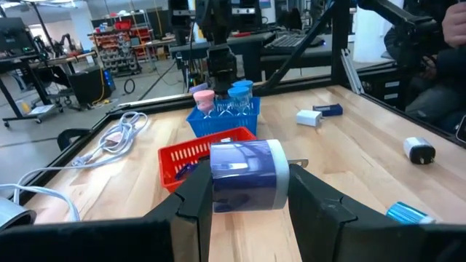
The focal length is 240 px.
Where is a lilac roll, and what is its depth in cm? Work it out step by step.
Position in the image: (250, 168)
Opposite edges: (212, 178), (288, 173)
Apparent span = √((288 - 212)² + (178 - 173)²) = 76 px
Physical span ≈ 3.2 cm
Distance from the camera = focal length × physical span / apparent span = 240 × 3.2 / 76 = 10.1 cm
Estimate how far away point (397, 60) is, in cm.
75.8
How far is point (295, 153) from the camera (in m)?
0.420
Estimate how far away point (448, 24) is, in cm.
55.1
